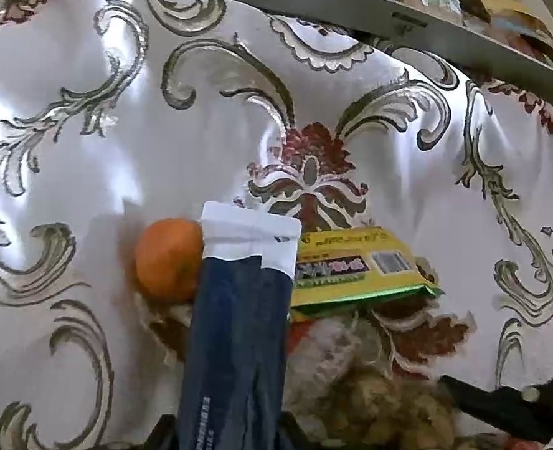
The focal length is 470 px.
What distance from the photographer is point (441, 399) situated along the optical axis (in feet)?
0.58

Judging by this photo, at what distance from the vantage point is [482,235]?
283 mm

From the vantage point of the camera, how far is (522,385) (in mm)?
226

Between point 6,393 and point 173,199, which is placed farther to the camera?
point 173,199

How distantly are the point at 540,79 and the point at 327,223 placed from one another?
0.20 m

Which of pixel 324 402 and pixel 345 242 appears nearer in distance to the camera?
pixel 324 402

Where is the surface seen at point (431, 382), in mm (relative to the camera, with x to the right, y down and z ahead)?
(71, 67, 189)

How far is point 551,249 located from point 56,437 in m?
0.34

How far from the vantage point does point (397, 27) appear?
0.914 feet

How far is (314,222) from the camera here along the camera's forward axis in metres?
0.25

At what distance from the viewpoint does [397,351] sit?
22.1cm

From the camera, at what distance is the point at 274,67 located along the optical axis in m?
0.23

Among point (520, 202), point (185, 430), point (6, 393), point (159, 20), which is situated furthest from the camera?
point (520, 202)

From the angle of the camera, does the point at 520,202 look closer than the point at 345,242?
No

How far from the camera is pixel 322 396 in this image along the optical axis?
18.3 cm

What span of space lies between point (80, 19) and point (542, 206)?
32.7 cm

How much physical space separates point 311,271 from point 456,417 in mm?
94

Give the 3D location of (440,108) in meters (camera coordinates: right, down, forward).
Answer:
(0.093, -0.069, 0.245)

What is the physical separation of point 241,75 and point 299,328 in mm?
130

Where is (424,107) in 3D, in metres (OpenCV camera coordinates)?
(0.082, -0.067, 0.242)

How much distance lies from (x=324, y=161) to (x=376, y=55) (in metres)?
0.07

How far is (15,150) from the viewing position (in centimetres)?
20.7

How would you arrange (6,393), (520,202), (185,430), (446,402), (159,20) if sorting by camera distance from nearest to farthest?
(185,430) → (6,393) → (446,402) → (159,20) → (520,202)
